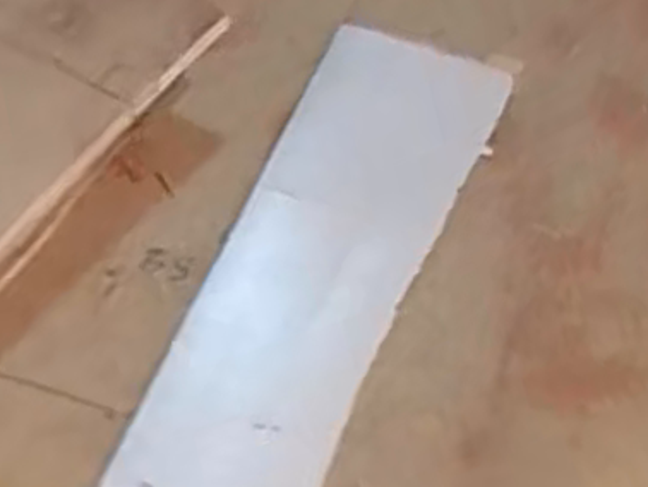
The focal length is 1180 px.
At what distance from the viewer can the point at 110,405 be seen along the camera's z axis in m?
0.65

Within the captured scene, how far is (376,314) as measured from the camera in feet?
2.32

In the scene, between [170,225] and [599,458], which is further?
[170,225]

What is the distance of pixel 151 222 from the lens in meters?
0.74

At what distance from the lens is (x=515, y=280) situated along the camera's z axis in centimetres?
72.9

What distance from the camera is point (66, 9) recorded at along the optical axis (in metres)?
0.80

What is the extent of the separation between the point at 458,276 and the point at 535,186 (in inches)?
3.89

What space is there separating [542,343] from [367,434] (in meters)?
0.13

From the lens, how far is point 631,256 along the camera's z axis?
0.75 m

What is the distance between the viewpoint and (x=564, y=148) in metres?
0.82

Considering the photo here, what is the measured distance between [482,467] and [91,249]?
26.9 cm

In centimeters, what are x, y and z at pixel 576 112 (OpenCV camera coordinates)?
(18.0, -9.3, 85.0)

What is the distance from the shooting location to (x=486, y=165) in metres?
0.79

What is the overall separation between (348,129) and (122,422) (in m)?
0.27

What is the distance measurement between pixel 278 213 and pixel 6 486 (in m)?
0.25

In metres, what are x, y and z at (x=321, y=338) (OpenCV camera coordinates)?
(-0.002, 0.056, 0.690)

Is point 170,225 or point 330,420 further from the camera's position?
point 170,225

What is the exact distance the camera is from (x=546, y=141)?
0.82m

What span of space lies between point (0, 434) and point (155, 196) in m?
0.20

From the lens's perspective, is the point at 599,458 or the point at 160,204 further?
the point at 160,204

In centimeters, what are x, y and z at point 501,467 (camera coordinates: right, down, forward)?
(9.8, 12.4, 64.7)
